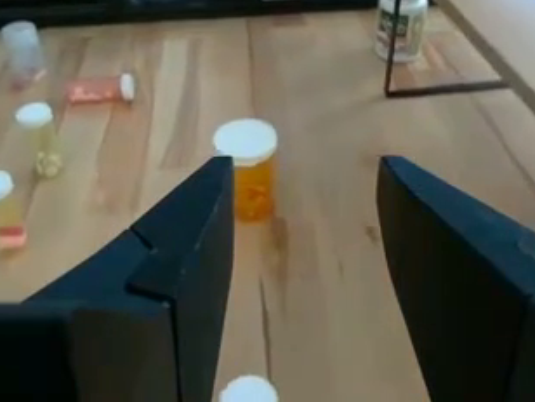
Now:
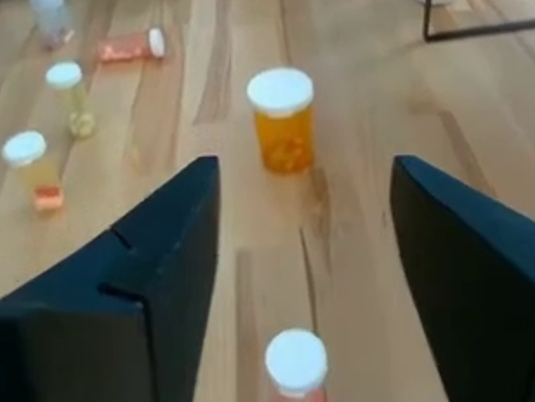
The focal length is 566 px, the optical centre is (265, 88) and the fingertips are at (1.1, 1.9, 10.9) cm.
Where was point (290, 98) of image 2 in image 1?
[256, 147]
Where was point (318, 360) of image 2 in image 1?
out of view
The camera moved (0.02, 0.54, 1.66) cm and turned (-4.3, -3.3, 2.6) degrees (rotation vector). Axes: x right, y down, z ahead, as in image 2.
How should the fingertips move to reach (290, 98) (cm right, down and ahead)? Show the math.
In image 1: (256, 147)
Lens distortion: small
With the camera's turn undone = (256, 147) rotated by (4.3, 3.3, -2.6) degrees = (290, 104)
Parallax in y = 104 - 98 = 6 px, too small to triangulate
Depth by eye: about 37.2 cm
Right of the camera = (x - centre x) * depth / focal length = (290 - 265) * 37.2 / 566 = 1.6 cm
Down from the camera = (y - centre y) * depth / focal length = (98 - 88) * 37.2 / 566 = 0.7 cm
Offset = (right, down, depth) - fingertips = (1.6, 0.7, 37.2) - (1.1, 1.9, 10.9) = (0.5, -1.2, 26.3) cm
Between the fingers? no
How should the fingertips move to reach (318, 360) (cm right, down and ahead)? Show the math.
In image 1: out of view, so can't triangulate
Depth by eye: about 23.3 cm
Right of the camera = (x - centre x) * depth / focal length = (318 - 265) * 23.3 / 566 = 2.2 cm
Down from the camera = (y - centre y) * depth / focal length = (360 - 88) * 23.3 / 566 = 11.2 cm
Offset = (right, down, depth) - fingertips = (2.2, 11.2, 23.3) - (1.1, 1.9, 10.9) = (1.1, 9.3, 12.4) cm
Between the fingers? no
